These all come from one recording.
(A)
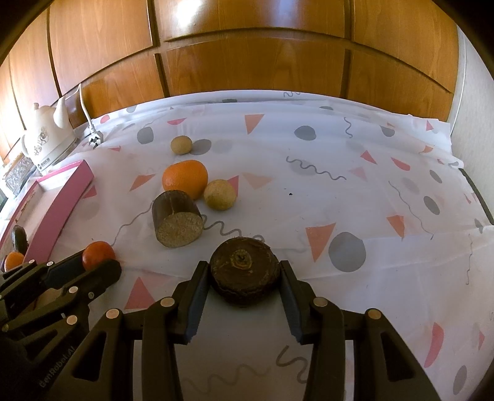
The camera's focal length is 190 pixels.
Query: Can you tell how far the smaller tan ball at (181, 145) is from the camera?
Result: 0.209 meters.
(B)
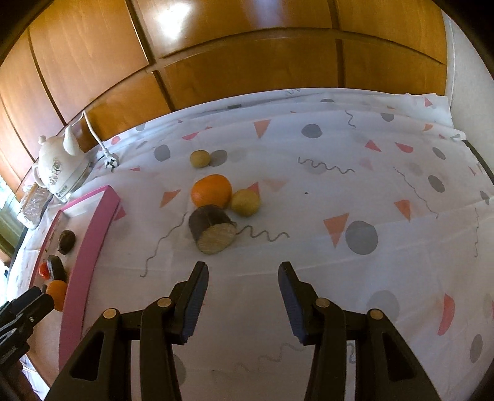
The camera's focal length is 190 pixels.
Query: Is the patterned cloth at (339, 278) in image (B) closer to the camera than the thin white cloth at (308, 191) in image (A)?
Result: Yes.
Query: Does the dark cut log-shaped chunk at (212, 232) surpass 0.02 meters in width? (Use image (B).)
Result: Yes.
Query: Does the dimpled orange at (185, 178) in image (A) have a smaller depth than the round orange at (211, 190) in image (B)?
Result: Yes.
